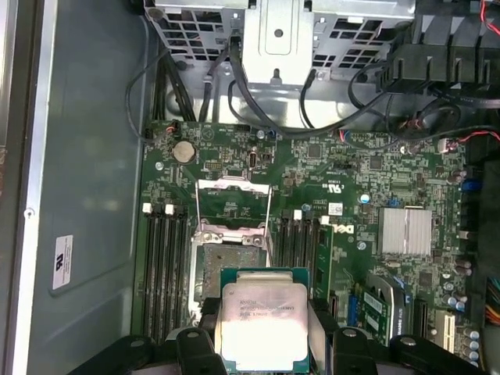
If a printed copy of the photo were rotated by 180 degrees once, where would the finned silver heatsink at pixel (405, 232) be, left or right? Answer in JSON. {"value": "left"}
Which side should I shove the finned silver heatsink from, left or right, so it slides out of the frame across the more distant side edge? Answer in JSON. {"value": "right"}
If a printed copy of the photo were rotated by 180 degrees once, where would the green motherboard at pixel (330, 187) be, right or left? Answer in JSON. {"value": "left"}
